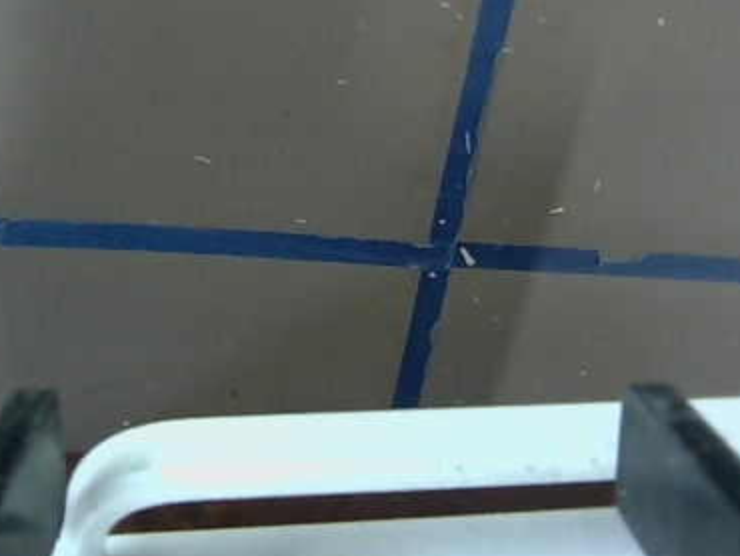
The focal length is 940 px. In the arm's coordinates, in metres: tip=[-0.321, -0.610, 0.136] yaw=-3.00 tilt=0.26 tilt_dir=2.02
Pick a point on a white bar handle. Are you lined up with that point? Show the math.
White bar handle: pixel (419, 439)
Spot straight below the gripper: (284, 104)
Offset right in the image ≈ 0.015 m
Offset up in the image ≈ -0.013 m
Image right, in the arm's axes = (cos(yaw), sin(yaw)) = (cos(-3.00), sin(-3.00)) = (-0.990, -0.141)
Image up, in the arm's axes = (-sin(yaw), cos(yaw)) = (0.141, -0.990)
Move = offset right × image right + offset up × image up = 0.015 × (-0.990, -0.141) + (-0.013) × (0.141, -0.990) = (-0.017, 0.011) m
New position = tip + move = (-0.321, -0.610) + (-0.017, 0.011) = (-0.338, -0.599) m
Length of the move = √((-0.017)² + 0.011²) = 0.02025 m
Lined up (within 0.02 m)? 0.02025 ≥ 0.02, so no
